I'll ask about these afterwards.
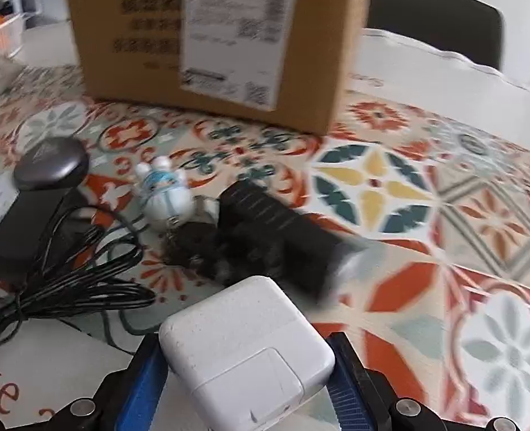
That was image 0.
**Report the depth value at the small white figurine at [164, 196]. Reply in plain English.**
Close to 16.4 cm.

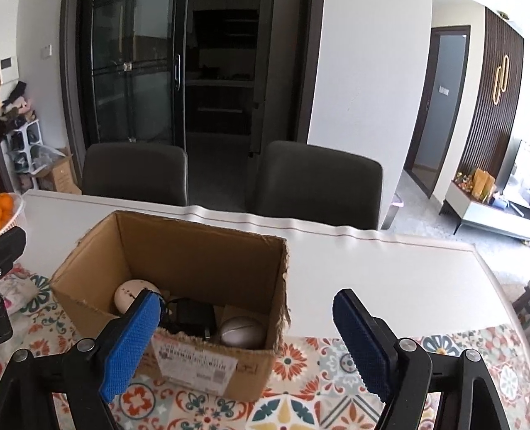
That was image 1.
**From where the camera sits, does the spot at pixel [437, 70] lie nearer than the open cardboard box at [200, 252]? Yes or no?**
No.

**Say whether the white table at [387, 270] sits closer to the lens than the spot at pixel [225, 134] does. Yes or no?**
Yes.

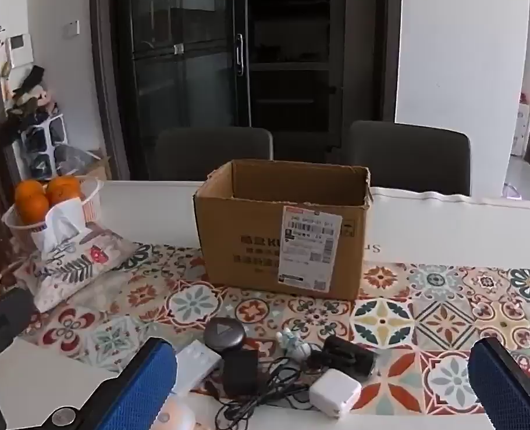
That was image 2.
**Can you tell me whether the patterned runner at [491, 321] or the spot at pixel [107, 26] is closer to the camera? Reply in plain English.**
The patterned runner at [491, 321] is nearer the lens.

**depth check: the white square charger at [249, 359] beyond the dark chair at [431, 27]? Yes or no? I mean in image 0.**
No.

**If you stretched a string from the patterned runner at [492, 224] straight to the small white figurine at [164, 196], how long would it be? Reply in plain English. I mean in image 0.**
Somewhere around 20.8 cm.

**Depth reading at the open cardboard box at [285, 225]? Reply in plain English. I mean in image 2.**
It's 46.5 cm away.

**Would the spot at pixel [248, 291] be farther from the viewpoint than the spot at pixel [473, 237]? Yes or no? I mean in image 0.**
No.

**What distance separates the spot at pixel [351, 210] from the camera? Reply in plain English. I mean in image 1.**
I'd estimate 73.1 cm.

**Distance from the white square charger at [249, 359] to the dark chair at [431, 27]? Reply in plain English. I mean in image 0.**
That's roughly 78.1 cm.

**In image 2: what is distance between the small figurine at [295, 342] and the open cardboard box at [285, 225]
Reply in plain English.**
Estimated: 15.0 cm.

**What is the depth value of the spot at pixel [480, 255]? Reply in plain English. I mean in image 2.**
It's 56.4 cm away.

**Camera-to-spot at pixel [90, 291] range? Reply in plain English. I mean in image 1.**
The depth is 25.7 cm.

